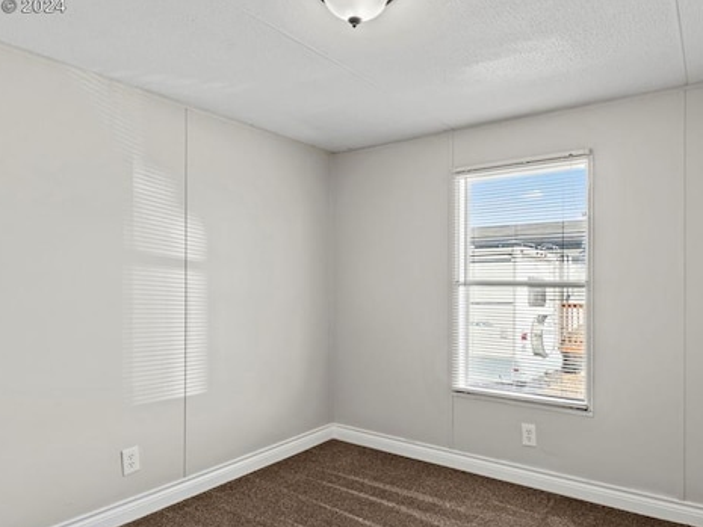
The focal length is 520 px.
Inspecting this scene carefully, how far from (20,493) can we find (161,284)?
121 centimetres

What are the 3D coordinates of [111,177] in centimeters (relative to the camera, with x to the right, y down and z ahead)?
(-126, -45, 281)

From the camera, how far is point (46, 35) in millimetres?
2333

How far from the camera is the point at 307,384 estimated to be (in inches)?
160

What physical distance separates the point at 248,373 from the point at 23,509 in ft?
4.82

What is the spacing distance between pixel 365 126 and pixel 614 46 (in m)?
1.65

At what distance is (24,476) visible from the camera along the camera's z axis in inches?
95.3

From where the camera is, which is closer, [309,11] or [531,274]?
[309,11]

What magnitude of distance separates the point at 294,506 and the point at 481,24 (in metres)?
2.66

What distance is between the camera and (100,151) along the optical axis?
2761 millimetres

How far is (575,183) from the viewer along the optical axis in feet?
10.4

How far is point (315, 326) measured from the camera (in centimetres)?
416

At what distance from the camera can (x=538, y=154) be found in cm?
328

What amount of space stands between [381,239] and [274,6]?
2.17m

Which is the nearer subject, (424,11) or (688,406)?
(424,11)

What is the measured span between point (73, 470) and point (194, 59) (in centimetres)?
210

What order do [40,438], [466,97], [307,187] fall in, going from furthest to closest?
[307,187]
[466,97]
[40,438]

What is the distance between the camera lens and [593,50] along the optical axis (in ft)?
7.91

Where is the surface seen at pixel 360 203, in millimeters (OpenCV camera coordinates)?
(74, -474, 4152)

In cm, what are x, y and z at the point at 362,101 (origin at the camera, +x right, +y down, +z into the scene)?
(6, -95, 314)

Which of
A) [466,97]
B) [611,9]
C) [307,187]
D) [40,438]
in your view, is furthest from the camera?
[307,187]

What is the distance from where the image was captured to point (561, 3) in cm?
202

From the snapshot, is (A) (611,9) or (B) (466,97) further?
(B) (466,97)
